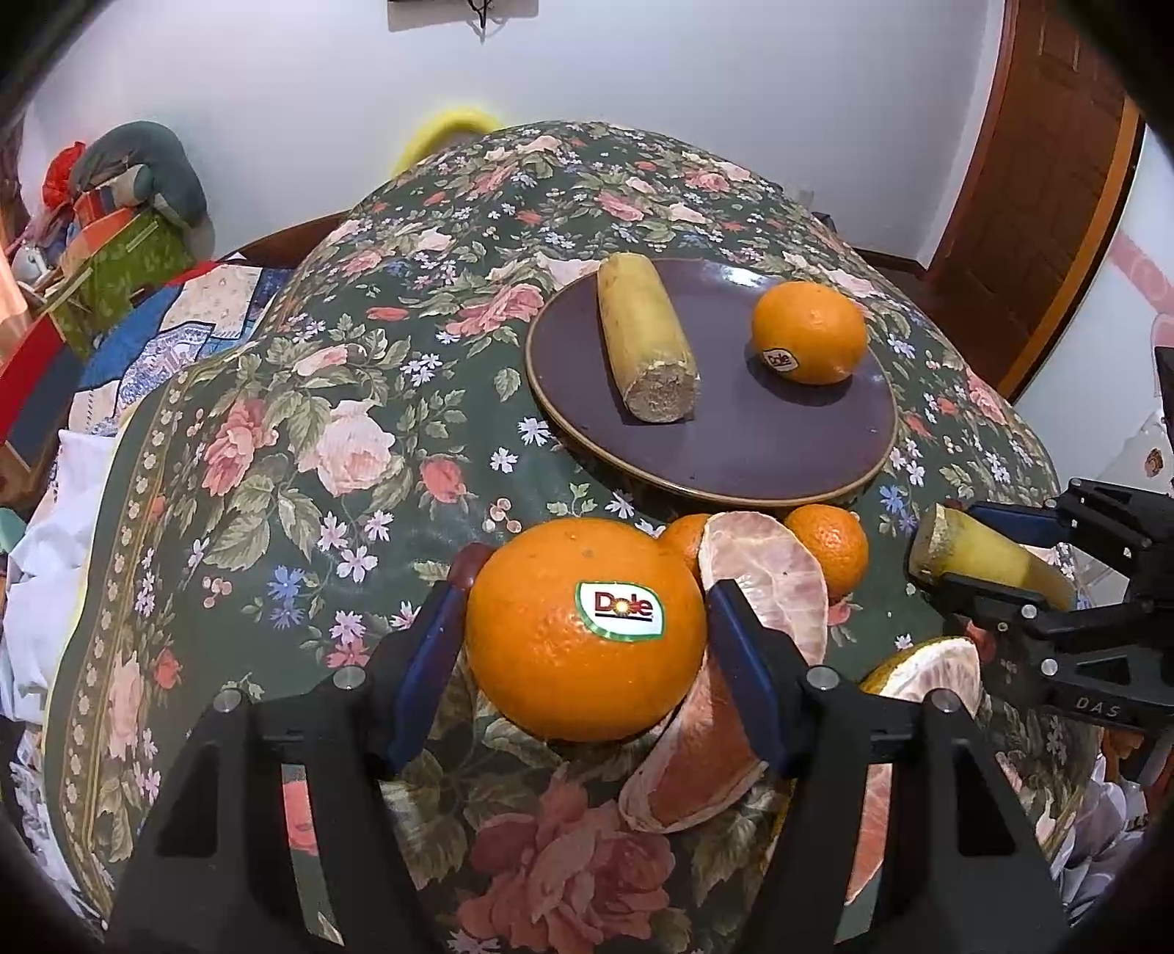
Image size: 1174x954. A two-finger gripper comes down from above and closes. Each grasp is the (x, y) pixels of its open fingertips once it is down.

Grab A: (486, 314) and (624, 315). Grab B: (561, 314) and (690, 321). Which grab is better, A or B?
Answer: B

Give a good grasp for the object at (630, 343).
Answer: [[571, 338], [699, 352]]

